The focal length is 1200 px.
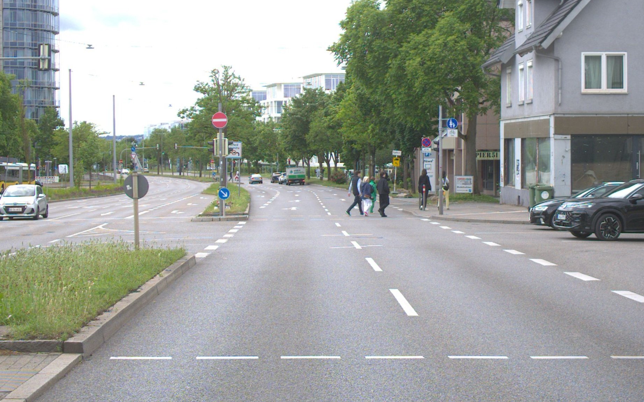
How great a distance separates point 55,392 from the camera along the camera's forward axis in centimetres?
842

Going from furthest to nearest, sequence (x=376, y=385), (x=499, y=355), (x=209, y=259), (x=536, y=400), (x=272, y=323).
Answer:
(x=209, y=259) → (x=272, y=323) → (x=499, y=355) → (x=376, y=385) → (x=536, y=400)

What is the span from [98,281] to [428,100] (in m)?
47.4

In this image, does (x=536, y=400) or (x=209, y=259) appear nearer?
(x=536, y=400)

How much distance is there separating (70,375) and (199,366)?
3.72ft

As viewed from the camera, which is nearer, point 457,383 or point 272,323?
point 457,383

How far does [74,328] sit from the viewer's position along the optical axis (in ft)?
33.6

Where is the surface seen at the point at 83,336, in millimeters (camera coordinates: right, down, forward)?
(-2034, 1148, 10241)

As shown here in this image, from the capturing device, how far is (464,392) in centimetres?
854

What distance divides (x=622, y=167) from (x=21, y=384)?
44548 mm

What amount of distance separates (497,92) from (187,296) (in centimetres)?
4868

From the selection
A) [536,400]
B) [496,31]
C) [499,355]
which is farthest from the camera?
[496,31]

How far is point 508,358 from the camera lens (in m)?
10.3

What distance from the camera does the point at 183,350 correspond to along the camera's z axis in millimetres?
10487

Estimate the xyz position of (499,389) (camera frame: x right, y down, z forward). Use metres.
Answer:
(1.30, 1.37, 8.76)

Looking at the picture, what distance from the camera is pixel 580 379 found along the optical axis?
30.1 feet

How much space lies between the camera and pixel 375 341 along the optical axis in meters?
11.3

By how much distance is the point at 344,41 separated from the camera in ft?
208

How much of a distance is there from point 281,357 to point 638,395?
312 centimetres

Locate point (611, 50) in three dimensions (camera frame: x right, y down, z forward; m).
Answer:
(10.51, -5.44, 43.56)

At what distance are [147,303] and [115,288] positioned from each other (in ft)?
1.32

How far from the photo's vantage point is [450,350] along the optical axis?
10759mm

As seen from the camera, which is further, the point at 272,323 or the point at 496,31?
the point at 496,31
